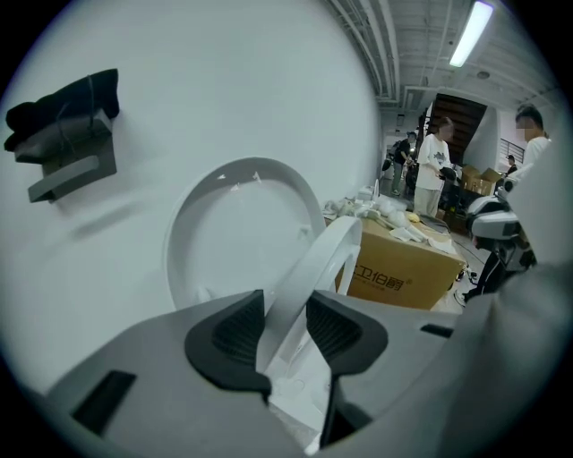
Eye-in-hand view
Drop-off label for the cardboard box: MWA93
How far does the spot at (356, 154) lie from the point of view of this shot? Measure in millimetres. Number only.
1170
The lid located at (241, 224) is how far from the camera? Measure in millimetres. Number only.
210
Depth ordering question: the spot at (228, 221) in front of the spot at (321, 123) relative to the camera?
Yes
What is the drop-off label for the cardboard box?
The drop-off label for the cardboard box is MWA93.
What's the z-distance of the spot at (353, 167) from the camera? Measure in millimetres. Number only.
1151
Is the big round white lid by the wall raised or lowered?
The round white lid is raised.
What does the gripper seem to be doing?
Moving a toilet seat
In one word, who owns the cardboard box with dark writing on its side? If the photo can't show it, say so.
Unknown
